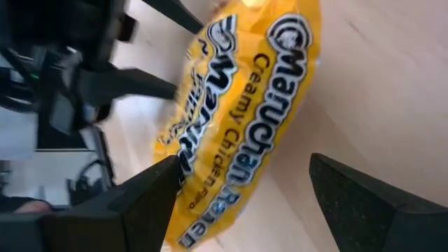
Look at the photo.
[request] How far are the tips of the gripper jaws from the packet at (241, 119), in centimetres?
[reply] 2.9 centimetres
